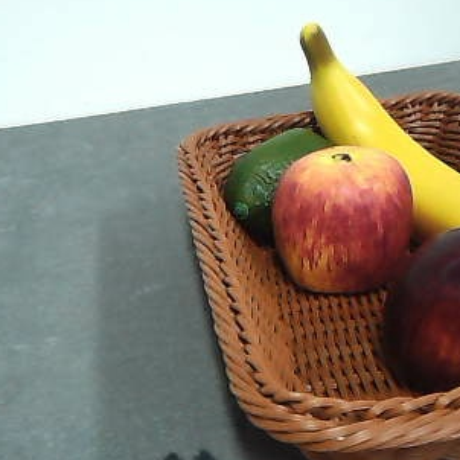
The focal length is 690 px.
The banana at [352, 116] would linger in the frame longest under a pan in which direction, right or left?
right
If the image's left-right axis were kept as is, which side of the banana at [352, 116] would the green fruit at [258, 169] be on: left or right?
left
